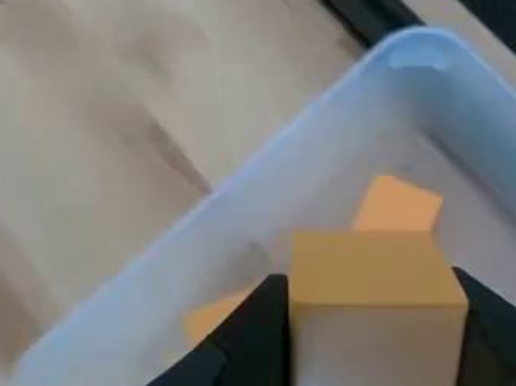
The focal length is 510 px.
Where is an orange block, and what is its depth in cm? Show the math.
Position in the image: (398, 207)
Edges: (363, 202), (442, 204)
Apparent span = √((442 − 363)² + (204 − 202)²) = 79 px
Actual span ≈ 3.1 cm
Distance from the camera = focal length × actual span / apparent span = 510 × 3.1 / 79 = 20.0 cm
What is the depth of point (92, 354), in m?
0.191
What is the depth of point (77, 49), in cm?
25.8
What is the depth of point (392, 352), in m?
0.084
